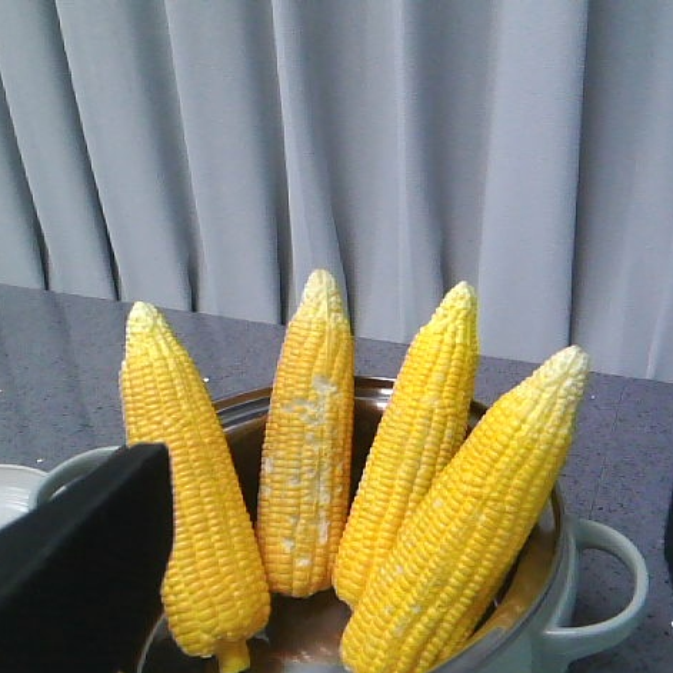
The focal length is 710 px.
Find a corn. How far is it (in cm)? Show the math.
Location: (423, 422)
Endpoints: (355, 605), (474, 293)
Apparent size = √((474 - 355)² + (605 - 293)²) = 334 px
True size ≈ 17.6 cm
Distance from the camera = focal length × true size / apparent size = 710 × 17.6 / 334 = 37.4 cm
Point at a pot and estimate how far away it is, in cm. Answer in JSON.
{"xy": [525, 642], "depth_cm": 26.9}
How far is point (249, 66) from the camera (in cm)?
75.4
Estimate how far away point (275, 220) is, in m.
0.823
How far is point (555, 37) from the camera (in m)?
0.617
